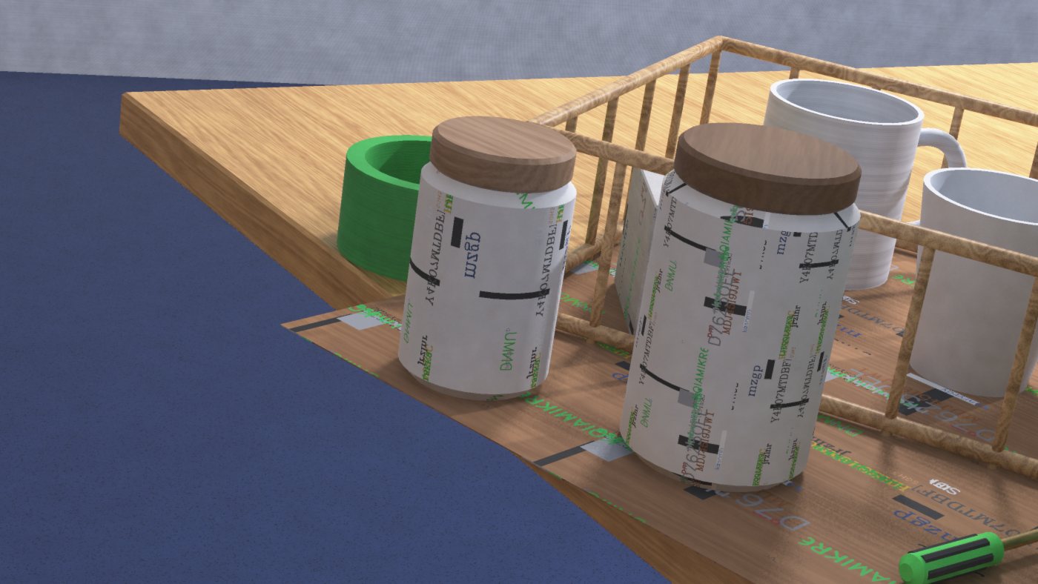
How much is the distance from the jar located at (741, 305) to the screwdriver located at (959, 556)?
126mm
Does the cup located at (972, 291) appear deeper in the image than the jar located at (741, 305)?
Yes
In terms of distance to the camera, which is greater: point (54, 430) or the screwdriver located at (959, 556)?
Point (54, 430)
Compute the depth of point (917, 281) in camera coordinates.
815mm
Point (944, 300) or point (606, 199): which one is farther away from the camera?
Point (606, 199)
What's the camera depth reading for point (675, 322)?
746mm
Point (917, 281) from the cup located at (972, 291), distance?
74mm
